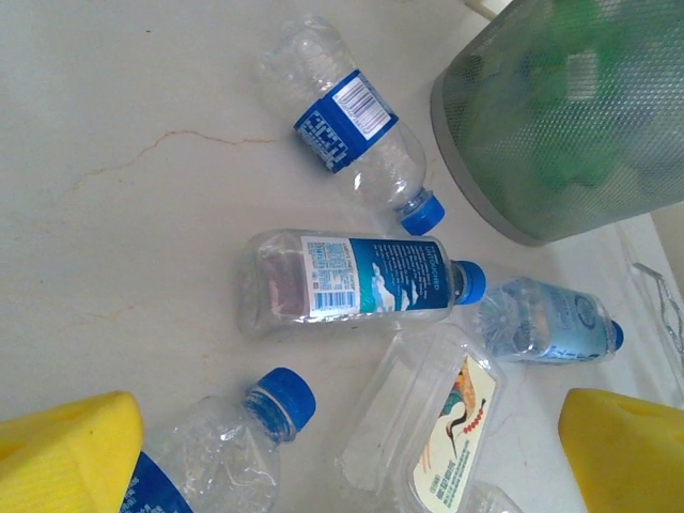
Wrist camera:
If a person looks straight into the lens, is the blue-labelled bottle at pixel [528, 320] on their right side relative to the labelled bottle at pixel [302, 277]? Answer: no
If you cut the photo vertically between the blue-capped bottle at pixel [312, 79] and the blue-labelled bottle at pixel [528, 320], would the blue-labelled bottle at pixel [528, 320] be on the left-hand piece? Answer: no
